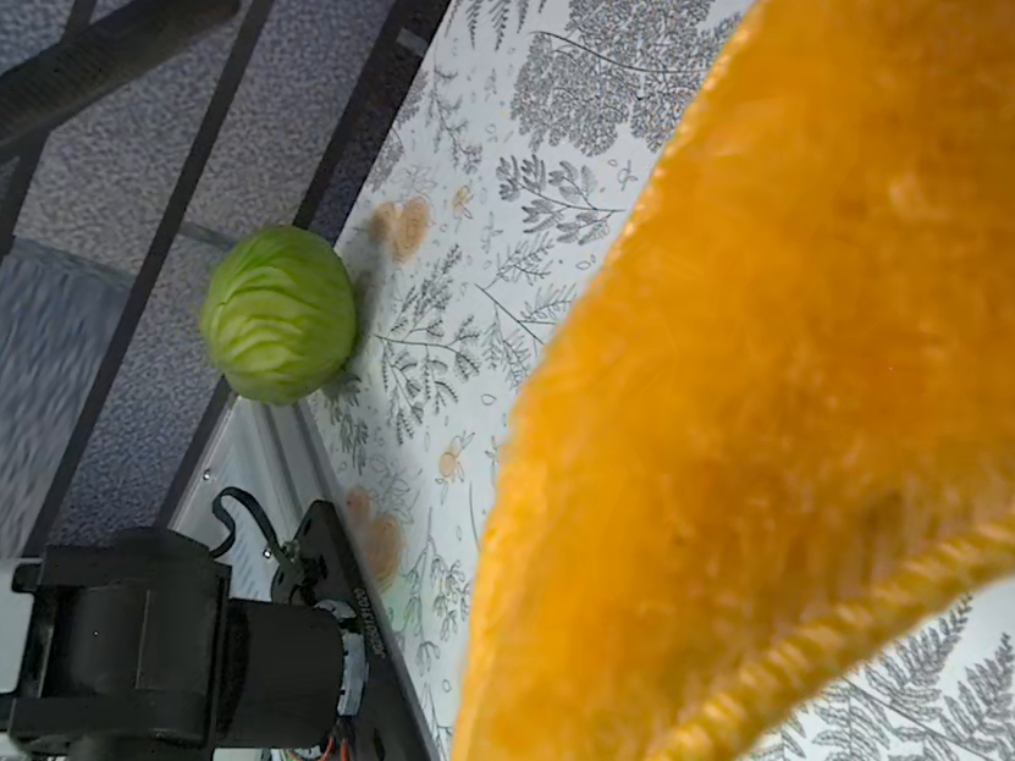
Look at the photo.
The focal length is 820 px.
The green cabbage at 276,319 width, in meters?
Roughly 0.087 m
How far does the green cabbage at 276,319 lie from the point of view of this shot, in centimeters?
Roughly 45.7 cm
